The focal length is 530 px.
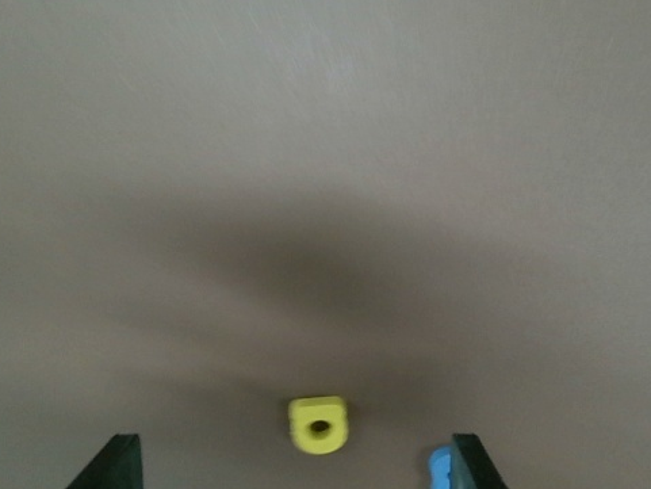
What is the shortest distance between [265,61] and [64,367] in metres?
0.166

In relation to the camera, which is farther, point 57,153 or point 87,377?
point 87,377

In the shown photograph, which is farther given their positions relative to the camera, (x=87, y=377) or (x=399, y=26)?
(x=87, y=377)

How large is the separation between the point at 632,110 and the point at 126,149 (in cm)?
21.6

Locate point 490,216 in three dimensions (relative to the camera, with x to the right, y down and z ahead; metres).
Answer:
(0.073, -0.012, 0.230)

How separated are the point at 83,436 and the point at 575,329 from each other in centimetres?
23.9

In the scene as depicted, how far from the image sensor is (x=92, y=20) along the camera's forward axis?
0.211 m

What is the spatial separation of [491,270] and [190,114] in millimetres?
148

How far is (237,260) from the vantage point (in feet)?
0.765

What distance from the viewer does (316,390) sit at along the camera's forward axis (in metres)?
0.247

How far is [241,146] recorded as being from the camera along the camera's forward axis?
0.223m

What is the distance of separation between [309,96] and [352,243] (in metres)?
0.065

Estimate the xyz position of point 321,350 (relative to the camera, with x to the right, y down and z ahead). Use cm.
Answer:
(-0.2, 4.9, 24.3)

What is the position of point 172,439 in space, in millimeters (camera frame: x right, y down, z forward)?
(-73, 94, 251)

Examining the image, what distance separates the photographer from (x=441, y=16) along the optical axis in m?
0.213

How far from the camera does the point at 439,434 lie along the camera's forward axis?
25.3 cm

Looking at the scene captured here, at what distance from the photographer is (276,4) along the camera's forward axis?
0.692ft

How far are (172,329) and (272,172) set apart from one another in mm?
85

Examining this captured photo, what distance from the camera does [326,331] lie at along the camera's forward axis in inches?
9.47

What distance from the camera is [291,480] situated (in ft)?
0.842
